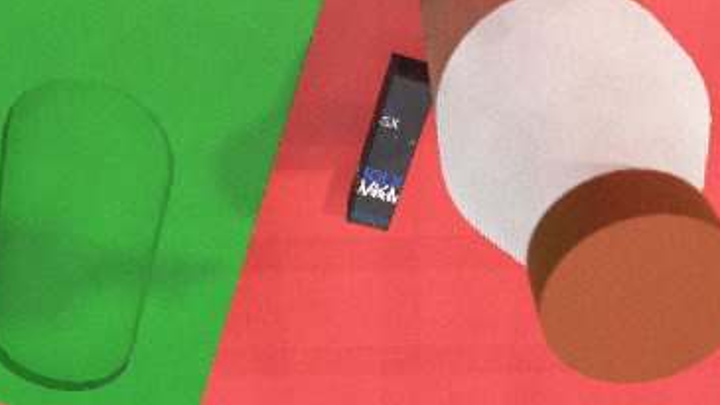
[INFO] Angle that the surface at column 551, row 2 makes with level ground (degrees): 90
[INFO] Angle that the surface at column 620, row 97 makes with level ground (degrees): 69
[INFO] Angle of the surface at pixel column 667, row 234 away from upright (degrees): 90
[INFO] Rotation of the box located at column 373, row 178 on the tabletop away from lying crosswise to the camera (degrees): 75
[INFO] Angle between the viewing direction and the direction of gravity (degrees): 30
